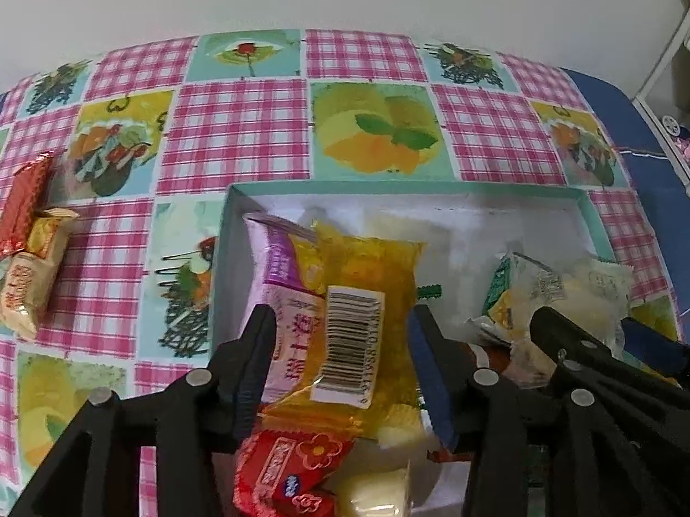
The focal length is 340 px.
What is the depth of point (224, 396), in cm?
7.1
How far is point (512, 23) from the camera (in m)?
0.34
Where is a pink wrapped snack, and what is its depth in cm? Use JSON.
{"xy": [286, 284], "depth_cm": 16.6}
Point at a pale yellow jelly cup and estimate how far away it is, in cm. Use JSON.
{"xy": [380, 500], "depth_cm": 12.4}
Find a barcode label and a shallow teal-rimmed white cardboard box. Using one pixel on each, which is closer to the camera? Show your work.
Barcode label: pixel (363, 306), depth ≈ 13.9 cm
Shallow teal-rimmed white cardboard box: pixel (593, 212), depth ≈ 23.0 cm
Depths: 13.9 < 23.0
Closer: barcode label
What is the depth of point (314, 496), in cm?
11.9
